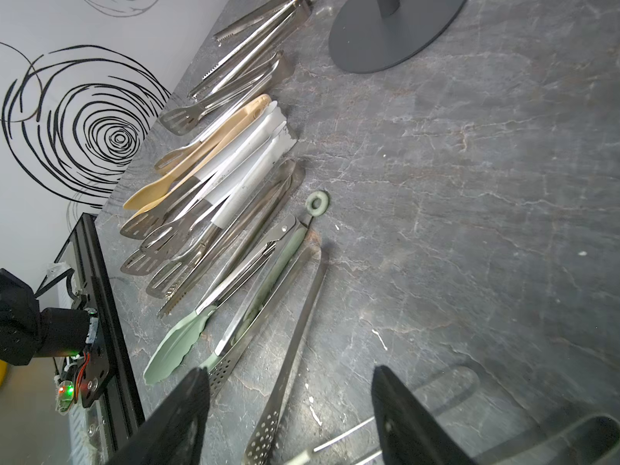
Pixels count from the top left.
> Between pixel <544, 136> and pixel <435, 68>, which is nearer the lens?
pixel <544, 136>
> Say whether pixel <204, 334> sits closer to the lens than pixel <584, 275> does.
no
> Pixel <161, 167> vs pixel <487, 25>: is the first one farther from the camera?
yes
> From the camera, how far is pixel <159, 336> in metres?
0.312
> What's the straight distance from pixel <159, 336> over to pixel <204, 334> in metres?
0.084
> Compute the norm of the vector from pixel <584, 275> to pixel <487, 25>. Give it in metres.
0.192
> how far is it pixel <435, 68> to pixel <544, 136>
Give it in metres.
0.102
